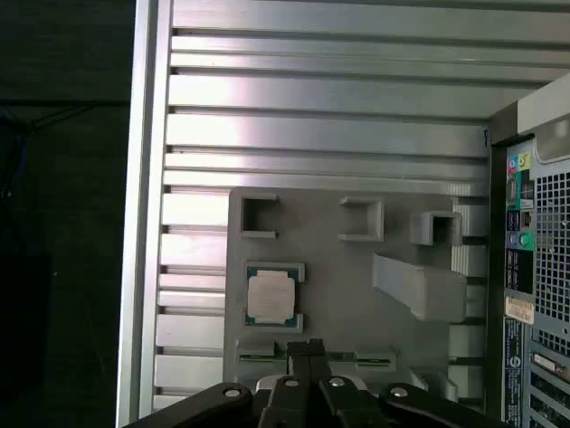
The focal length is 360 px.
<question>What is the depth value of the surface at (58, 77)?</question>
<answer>1.224 m</answer>
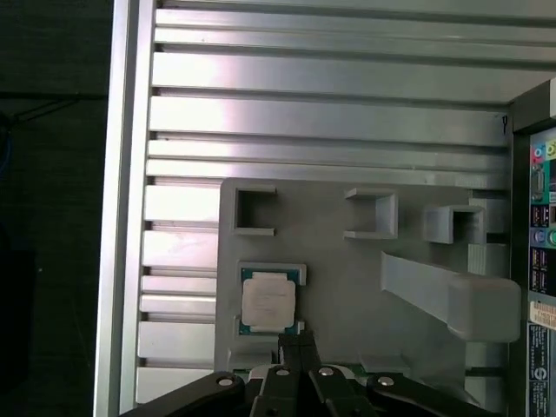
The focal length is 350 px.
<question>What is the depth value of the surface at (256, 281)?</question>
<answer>0.282 m</answer>
